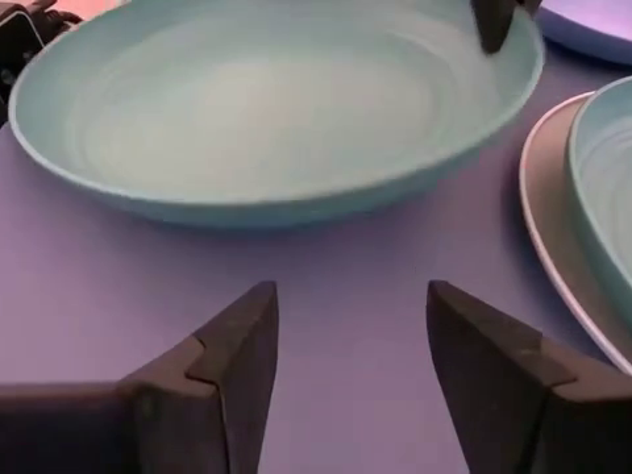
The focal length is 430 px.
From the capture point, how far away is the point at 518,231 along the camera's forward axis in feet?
0.737

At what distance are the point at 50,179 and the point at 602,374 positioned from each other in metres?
0.244

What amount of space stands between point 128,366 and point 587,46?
0.377 metres

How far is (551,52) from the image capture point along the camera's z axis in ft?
1.124

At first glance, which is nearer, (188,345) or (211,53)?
(188,345)

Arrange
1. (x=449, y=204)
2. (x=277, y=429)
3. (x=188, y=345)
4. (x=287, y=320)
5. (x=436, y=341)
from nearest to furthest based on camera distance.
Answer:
(x=188, y=345) < (x=436, y=341) < (x=277, y=429) < (x=287, y=320) < (x=449, y=204)

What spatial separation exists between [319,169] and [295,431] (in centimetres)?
13.0

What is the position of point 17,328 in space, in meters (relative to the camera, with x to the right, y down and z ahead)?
(-0.121, 0.037, 0.170)

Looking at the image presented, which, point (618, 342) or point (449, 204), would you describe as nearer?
point (618, 342)

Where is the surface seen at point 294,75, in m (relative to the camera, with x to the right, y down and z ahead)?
(-0.014, -0.104, 0.276)

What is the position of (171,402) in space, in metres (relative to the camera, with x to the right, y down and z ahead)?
(-0.015, 0.017, 0.044)

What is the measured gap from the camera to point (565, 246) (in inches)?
8.01

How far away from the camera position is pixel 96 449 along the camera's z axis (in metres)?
0.035

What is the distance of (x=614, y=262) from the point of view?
175mm

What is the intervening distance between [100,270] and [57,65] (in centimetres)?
12.1

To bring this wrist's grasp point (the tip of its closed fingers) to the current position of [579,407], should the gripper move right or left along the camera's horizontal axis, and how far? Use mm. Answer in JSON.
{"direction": "right", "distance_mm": 25}

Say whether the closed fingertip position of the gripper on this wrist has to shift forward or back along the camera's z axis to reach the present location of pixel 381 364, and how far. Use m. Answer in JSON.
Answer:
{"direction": "forward", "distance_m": 0.065}

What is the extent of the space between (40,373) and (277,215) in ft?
0.359

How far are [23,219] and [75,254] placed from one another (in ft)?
0.121

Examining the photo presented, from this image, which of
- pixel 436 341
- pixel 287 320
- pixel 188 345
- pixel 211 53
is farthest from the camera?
pixel 211 53

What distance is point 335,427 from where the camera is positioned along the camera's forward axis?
0.158m

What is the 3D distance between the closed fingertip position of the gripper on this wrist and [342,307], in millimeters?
80

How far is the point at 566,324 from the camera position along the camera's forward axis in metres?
0.192

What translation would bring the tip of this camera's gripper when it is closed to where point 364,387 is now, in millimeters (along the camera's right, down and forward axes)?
(10, 40, 59)

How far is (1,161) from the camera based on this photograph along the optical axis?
0.731 feet

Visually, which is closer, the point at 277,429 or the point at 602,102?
the point at 277,429

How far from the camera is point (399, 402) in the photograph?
0.166 meters
